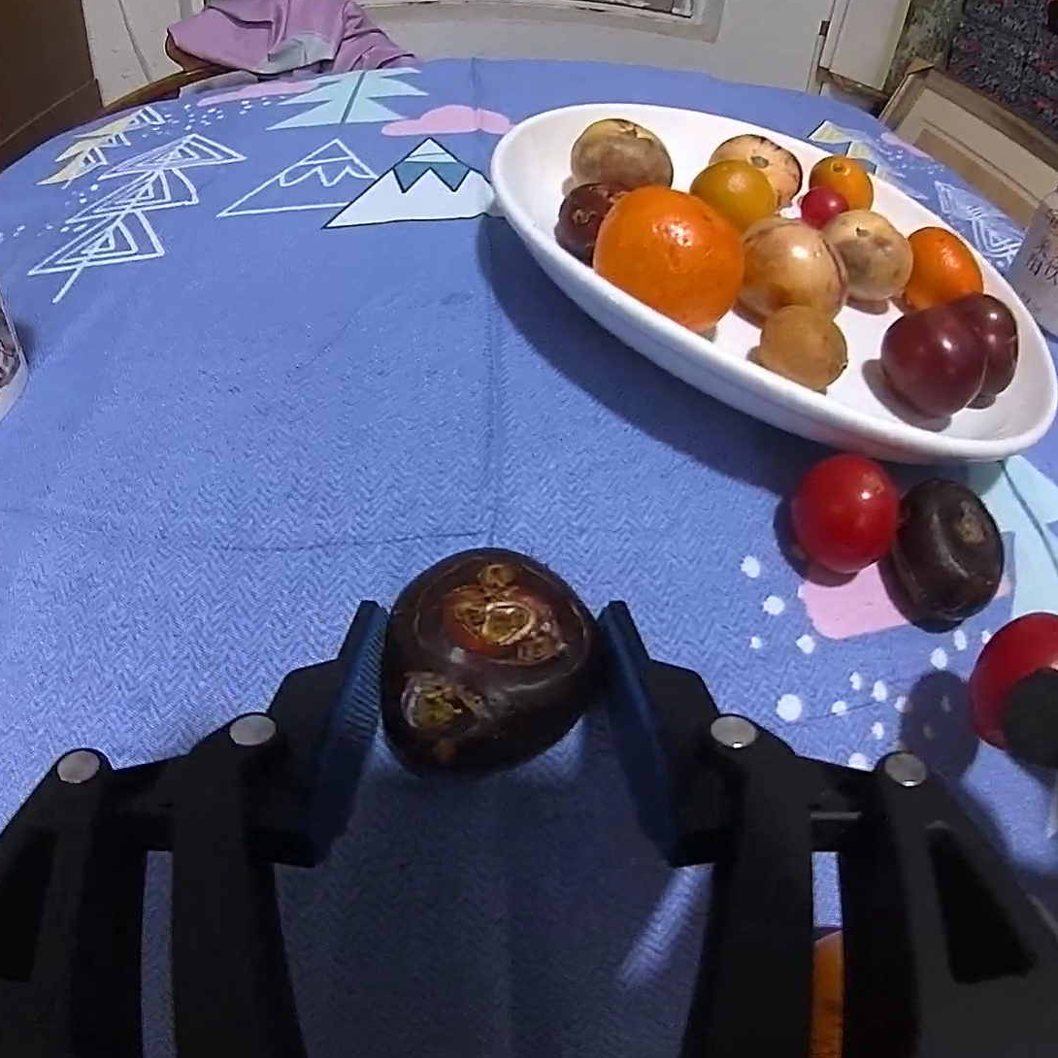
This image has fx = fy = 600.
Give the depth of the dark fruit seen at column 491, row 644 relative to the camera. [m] 0.104 m
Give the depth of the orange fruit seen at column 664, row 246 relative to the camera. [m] 0.155 m
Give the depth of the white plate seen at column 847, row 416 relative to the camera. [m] 0.127 m
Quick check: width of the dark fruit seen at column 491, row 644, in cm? 3.9 cm
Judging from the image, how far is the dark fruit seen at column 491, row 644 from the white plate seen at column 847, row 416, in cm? 10.0 cm
